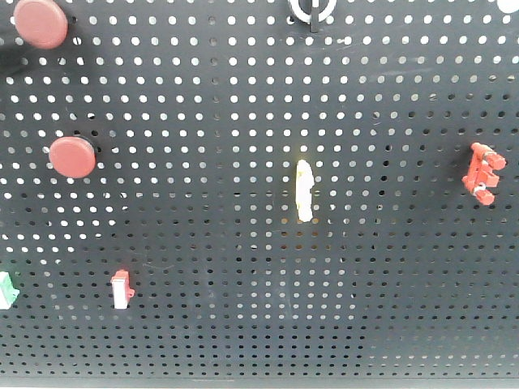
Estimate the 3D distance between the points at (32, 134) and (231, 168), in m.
0.18
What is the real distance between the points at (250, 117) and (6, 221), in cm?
26.9
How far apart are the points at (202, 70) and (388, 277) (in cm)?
28.9
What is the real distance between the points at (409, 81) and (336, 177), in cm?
10.6
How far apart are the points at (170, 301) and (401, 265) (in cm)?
25.8
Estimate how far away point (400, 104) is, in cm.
35.5
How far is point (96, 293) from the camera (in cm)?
44.7
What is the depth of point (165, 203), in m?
0.39
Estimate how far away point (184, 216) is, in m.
0.40
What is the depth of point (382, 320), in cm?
46.1
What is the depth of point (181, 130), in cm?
36.1
